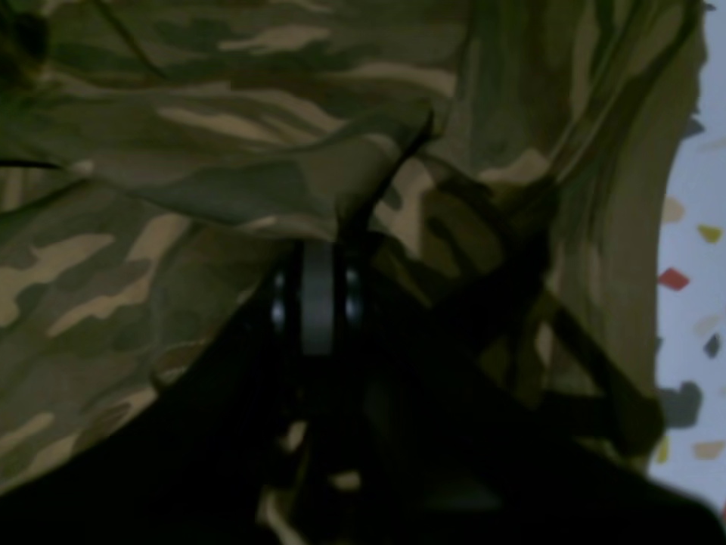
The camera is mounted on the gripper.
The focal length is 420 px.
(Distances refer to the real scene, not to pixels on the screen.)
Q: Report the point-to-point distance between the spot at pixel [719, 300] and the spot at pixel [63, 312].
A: Somewhere around 0.229 metres.
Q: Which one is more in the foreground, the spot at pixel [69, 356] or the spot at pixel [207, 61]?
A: The spot at pixel [69, 356] is the nearer one.
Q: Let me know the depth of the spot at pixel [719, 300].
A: Roughly 0.149 metres from the viewpoint.
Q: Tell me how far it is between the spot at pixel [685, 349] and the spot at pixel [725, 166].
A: Approximately 0.066 metres.
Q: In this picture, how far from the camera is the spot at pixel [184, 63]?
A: It's about 0.169 metres away.
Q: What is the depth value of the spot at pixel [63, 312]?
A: The camera is 0.142 metres from the spot at pixel [63, 312].
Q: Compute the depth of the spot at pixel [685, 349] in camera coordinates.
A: Roughly 0.148 metres from the viewpoint.
